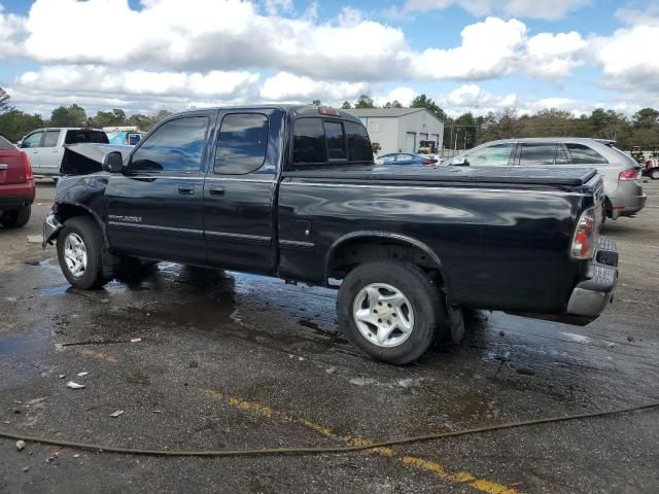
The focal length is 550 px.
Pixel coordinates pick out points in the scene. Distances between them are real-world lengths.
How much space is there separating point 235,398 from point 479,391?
1645mm

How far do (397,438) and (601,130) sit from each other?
259 feet

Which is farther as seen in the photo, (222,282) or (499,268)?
(222,282)

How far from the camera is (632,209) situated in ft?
32.0

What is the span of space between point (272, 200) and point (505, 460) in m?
2.59

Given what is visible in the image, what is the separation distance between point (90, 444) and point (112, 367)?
1086 mm

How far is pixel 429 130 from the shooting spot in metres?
78.9

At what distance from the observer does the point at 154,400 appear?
11.8 ft

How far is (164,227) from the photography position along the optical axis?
525 centimetres

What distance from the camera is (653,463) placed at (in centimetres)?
293

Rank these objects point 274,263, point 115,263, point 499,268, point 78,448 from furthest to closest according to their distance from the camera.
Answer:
point 115,263
point 274,263
point 499,268
point 78,448

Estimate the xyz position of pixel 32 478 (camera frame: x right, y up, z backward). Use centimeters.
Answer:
(-148, -115, -277)

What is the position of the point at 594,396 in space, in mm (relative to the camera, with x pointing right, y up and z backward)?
(1780, -1006, -3723)

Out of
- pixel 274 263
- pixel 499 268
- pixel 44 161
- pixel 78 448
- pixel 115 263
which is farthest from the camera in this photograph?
pixel 44 161

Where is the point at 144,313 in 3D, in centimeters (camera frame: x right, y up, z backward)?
(-180, -65, -540)

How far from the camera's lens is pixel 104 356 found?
430 cm

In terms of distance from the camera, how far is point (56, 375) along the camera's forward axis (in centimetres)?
395

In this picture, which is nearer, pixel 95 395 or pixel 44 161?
pixel 95 395

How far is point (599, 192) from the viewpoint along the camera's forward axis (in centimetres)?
402

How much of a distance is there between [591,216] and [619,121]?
263ft

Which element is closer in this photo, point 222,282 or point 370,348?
point 370,348

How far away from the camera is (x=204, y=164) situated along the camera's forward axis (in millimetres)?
5016

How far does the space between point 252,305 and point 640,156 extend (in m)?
29.8
